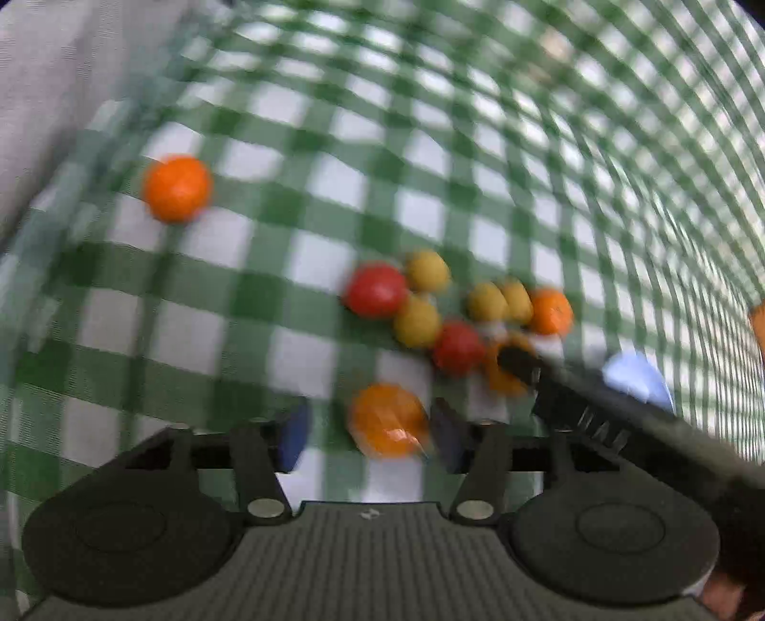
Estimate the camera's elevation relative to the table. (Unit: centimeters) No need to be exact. 18
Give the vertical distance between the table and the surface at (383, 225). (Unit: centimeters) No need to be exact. 0
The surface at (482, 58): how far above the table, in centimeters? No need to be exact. 2
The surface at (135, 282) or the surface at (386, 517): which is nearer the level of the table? surface at (135, 282)
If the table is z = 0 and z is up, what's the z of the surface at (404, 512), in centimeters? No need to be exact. 12
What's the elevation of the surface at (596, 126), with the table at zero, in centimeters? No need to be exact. 3
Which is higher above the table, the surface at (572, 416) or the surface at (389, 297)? surface at (572, 416)
